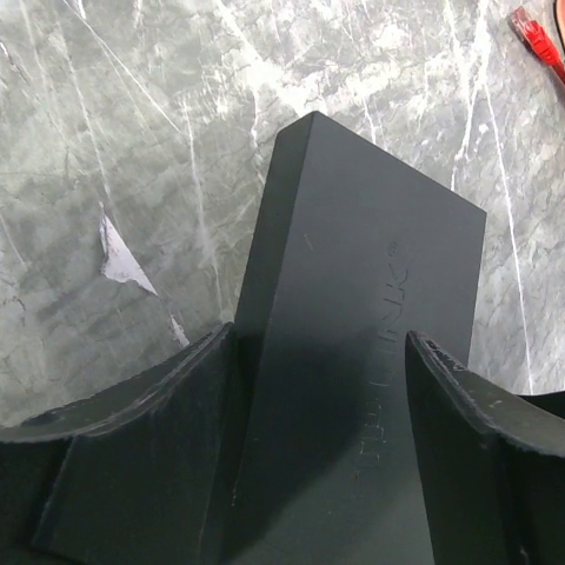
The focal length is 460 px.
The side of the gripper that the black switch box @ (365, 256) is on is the right.
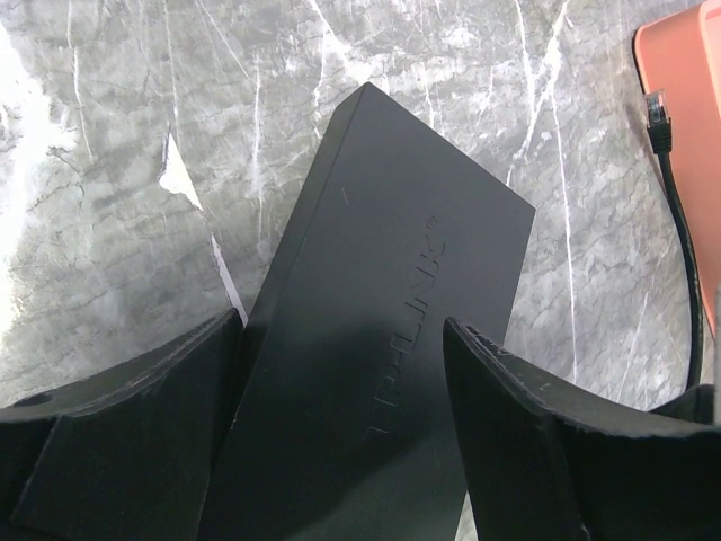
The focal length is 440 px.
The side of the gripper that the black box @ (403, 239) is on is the right.
